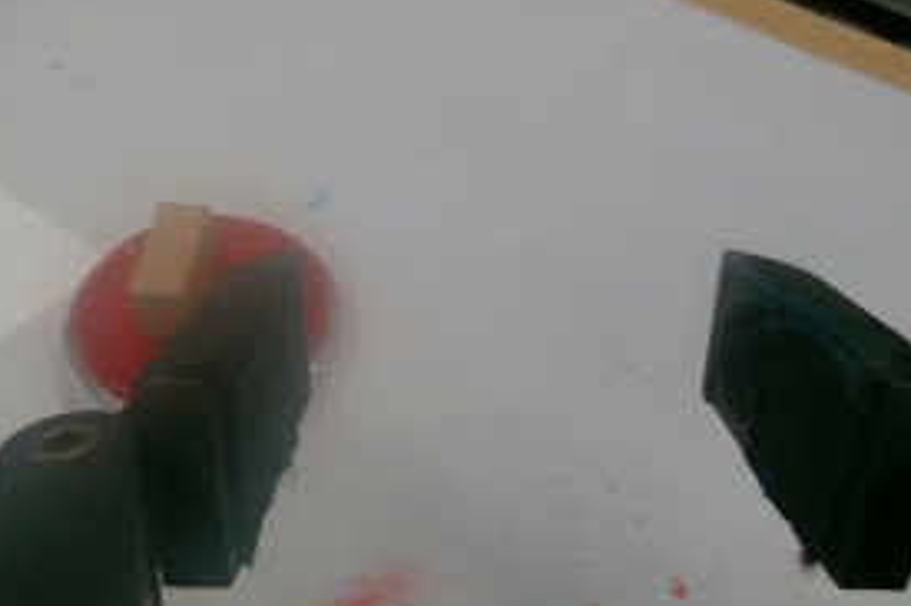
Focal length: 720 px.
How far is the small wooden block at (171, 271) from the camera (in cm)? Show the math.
Real span ≈ 3.8 cm
Edges: (149, 330), (197, 207)
Span in pixels = √((197 − 149)² + (330 − 207)²) = 132 px
Distance from the camera = focal length × real span ÷ span in pixels = 720 × 3.8 ÷ 132 = 20.7 cm
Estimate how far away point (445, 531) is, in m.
0.198
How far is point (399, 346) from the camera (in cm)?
23.7
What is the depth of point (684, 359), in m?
0.248
